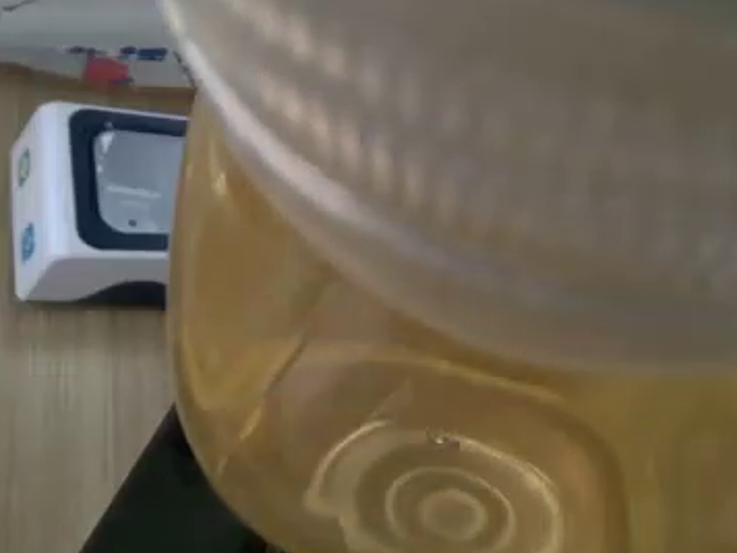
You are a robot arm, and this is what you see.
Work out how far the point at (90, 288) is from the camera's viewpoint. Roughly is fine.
Approximately 35 cm.
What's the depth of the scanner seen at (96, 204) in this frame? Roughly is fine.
Approximately 35 cm.
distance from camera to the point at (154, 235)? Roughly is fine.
Approximately 35 cm.
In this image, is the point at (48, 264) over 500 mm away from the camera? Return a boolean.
False
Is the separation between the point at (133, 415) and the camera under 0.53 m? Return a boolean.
True
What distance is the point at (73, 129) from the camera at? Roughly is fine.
Approximately 36 cm.
